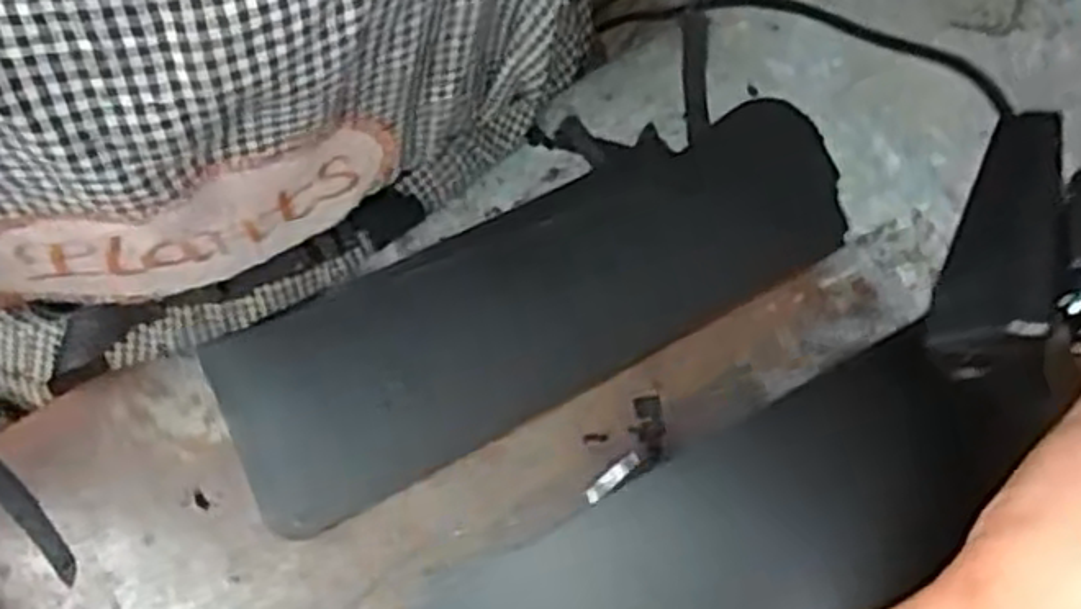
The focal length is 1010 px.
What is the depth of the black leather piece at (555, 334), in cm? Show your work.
Opposite edges: (240, 448), (833, 162)
Actual size ≈ 27.3 cm
Size in the image = √((833 - 240)² + (448 - 162)²) = 658 px
Depth = focal length × actual size / size in the image = 1010 × 27.3 / 658 = 41.9 cm
